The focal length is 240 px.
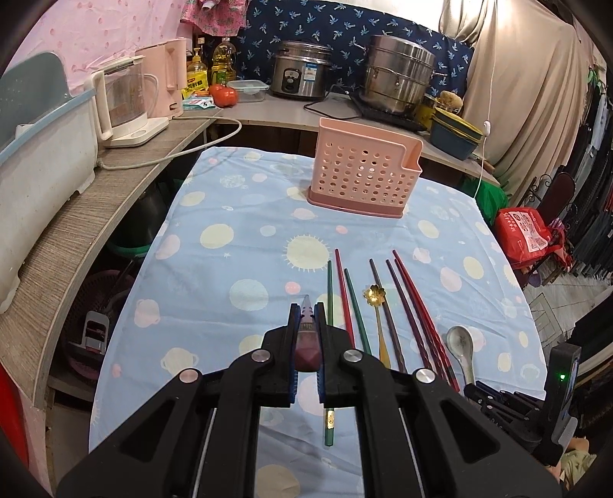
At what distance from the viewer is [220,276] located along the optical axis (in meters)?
0.293

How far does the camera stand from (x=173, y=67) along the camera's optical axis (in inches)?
15.62

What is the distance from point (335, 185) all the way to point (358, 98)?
714mm

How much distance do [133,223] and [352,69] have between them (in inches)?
46.94

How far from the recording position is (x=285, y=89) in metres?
0.787

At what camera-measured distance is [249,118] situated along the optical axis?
0.627m

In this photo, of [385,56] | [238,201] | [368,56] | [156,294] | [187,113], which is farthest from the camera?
[368,56]

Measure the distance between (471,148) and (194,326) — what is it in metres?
0.995

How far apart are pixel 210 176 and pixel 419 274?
43.6cm

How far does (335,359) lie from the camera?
7.7cm

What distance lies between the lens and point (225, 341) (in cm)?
23.7

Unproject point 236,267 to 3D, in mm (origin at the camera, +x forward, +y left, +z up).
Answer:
(307, 95, -25)

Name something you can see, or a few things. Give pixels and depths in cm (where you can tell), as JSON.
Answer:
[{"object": "small gold spoon", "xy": [376, 302], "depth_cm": 29.4}, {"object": "pink perforated holder", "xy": [364, 172], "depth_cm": 36.4}, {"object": "dark purple chopstick", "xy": [305, 337]}]

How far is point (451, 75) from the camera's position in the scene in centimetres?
78.0

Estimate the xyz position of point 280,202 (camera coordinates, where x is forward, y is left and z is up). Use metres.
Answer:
(0.412, 0.047, 0.083)

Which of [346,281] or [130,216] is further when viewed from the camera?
[130,216]

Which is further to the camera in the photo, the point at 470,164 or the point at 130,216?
the point at 470,164

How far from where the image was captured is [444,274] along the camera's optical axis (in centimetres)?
34.5
